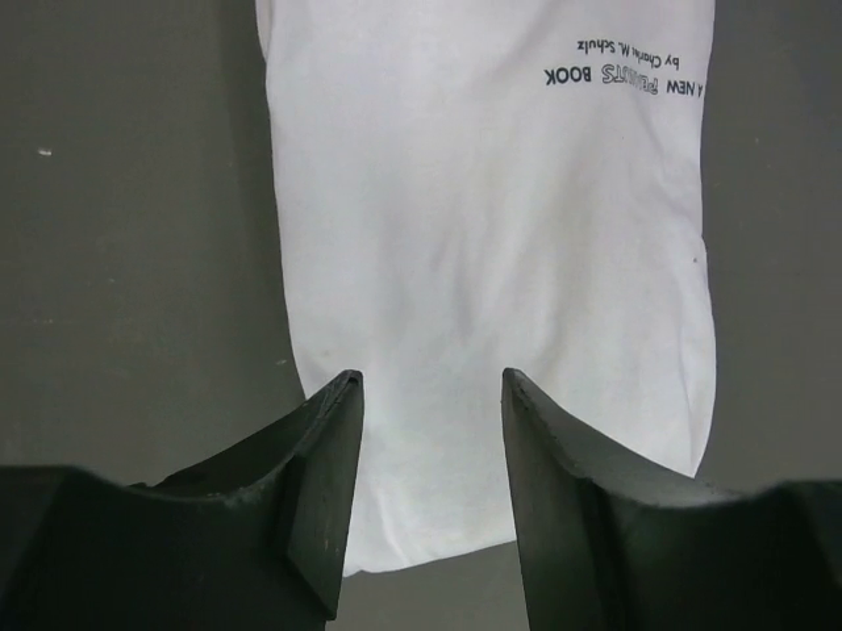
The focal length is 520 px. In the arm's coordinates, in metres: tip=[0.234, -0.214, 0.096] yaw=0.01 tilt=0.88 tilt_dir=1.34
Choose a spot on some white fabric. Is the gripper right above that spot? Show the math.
White fabric: pixel (490, 210)
Going straight down, the gripper lands at: (393, 360)
Error right in the picture ~ 0.037 m
Error up in the picture ~ 0.059 m
Picture right, in the arm's axes = (cos(yaw), sin(yaw)) = (cos(0.01), sin(0.01)) = (1.000, 0.010)
Picture up, in the arm's axes = (-sin(yaw), cos(yaw)) = (-0.010, 1.000)
Move = error right * picture right + error up * picture up = 0.037 * (1.000, 0.010) + 0.059 * (-0.010, 1.000) = (0.036, 0.059) m
Goal = tip + move = (0.234, -0.214) + (0.036, 0.059) = (0.270, -0.155) m
Length of the move = sqrt(0.036**2 + 0.059**2) = 0.069 m
Lined up (within 0.02 m)? 0.069 >= 0.02, so no
